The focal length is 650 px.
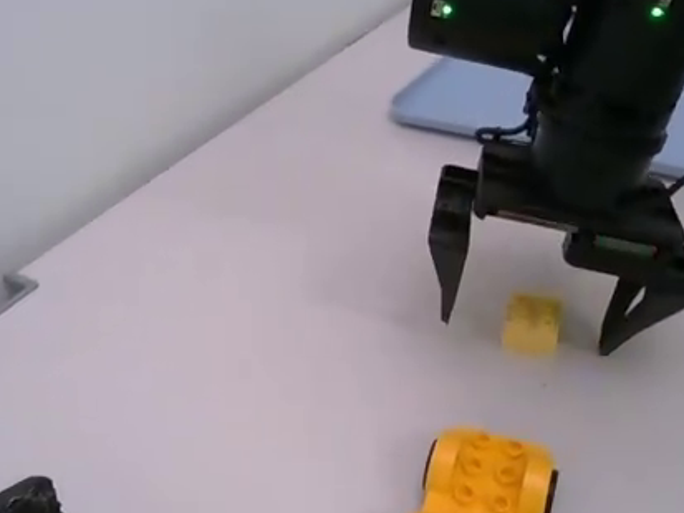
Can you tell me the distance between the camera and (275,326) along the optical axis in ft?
1.403

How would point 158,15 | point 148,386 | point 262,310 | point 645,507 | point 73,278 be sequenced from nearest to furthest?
point 645,507, point 148,386, point 262,310, point 73,278, point 158,15

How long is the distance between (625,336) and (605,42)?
173 millimetres

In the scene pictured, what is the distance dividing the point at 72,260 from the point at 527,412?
0.360m

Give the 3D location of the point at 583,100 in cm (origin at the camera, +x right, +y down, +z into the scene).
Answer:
(10.6, -6.9, 28.1)

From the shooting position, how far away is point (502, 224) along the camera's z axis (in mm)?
495

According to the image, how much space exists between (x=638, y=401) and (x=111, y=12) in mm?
488

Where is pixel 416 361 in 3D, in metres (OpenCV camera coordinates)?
(0.046, 0.064, 0.390)

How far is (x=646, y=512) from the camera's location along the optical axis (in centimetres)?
29.8

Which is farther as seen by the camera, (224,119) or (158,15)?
(224,119)

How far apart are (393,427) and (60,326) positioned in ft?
0.803

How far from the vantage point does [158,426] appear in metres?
0.370

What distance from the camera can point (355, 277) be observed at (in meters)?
0.460

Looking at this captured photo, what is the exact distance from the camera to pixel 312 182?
568mm

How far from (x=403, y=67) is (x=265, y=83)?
0.163 meters

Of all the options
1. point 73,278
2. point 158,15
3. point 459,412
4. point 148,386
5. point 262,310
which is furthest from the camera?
point 158,15

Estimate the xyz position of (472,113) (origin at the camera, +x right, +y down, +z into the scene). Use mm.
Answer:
(129, -141, 638)

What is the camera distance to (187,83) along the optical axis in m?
0.628

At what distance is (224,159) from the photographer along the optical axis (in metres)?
0.617

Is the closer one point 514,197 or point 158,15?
point 514,197

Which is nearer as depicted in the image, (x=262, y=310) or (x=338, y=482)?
(x=338, y=482)

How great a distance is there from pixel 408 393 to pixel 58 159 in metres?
0.349

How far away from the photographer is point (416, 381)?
1.240ft
